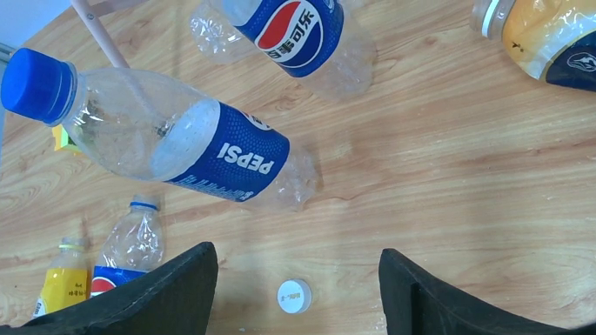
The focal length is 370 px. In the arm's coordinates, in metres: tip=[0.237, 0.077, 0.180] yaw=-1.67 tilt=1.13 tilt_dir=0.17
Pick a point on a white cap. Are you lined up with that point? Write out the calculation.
White cap: pixel (294, 296)
Where the gripper would land, going straight down: (413, 262)
Gap right in the image ≈ -0.105 m
Gap up in the image ≈ -0.029 m
Image right, in the arm's axes = (cos(yaw), sin(yaw)) = (cos(-1.67), sin(-1.67)) = (-0.099, -0.995)
Image up, in the arm's axes = (-sin(yaw), cos(yaw)) = (0.995, -0.099)
Move = gap right × image right + gap up × image up = -0.105 × (-0.099, -0.995) + (-0.029) × (0.995, -0.099) = (-0.018, 0.107) m
Goal = tip + move = (0.237, 0.077) + (-0.018, 0.107) = (0.219, 0.184) m
Length of the move = √((-0.018)² + 0.107²) = 0.109 m
Lined up (within 0.02 m)? 0.109 ≥ 0.02, so no
